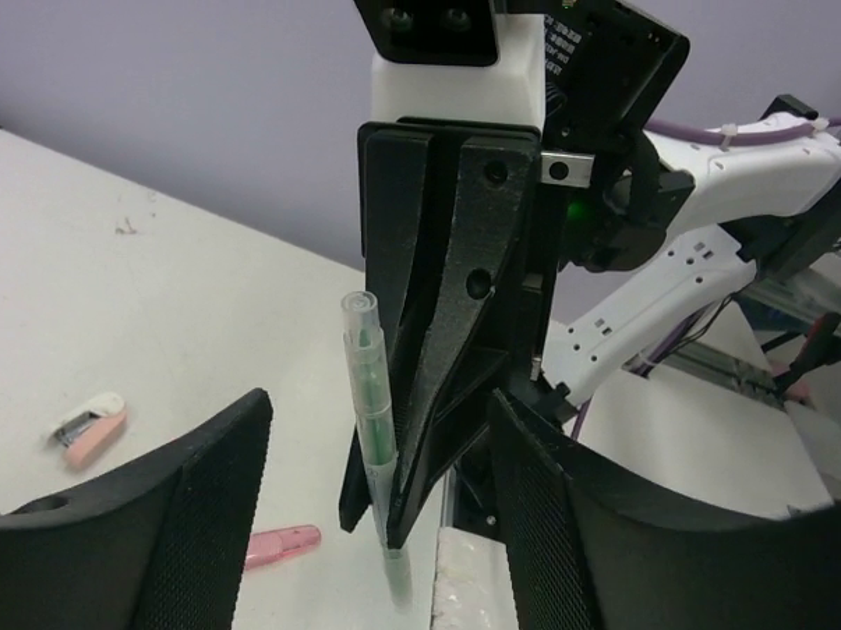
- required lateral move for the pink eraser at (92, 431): Left
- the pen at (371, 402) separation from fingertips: 1.0 centimetres
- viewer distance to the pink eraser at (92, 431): 45.3 centimetres
